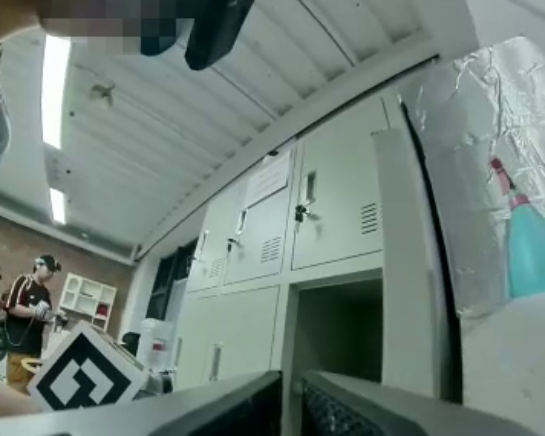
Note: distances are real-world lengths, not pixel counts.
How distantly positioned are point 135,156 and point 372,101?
2548 mm

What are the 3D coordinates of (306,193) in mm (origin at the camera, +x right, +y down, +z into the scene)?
(88, -64, 596)

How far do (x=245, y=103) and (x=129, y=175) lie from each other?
5.770ft

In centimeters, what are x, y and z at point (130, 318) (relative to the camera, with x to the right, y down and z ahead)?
(-242.1, 162.3, 335.0)

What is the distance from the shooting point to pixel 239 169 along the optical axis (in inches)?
83.88

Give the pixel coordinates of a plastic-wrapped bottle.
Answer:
(538,257)

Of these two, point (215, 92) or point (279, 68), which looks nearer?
point (279, 68)

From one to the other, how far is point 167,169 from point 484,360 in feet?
9.326

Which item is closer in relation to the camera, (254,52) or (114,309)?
(254,52)

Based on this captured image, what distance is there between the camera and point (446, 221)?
0.365 m

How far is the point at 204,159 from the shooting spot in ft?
7.800

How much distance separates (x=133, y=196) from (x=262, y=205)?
2.937 meters

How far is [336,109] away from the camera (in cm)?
154.5

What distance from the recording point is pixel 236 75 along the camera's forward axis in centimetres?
161.6

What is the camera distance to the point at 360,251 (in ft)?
1.311

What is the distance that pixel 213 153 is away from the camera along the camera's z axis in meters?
2.305

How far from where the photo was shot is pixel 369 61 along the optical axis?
4.388 ft

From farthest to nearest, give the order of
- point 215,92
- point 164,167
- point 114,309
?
point 114,309
point 164,167
point 215,92
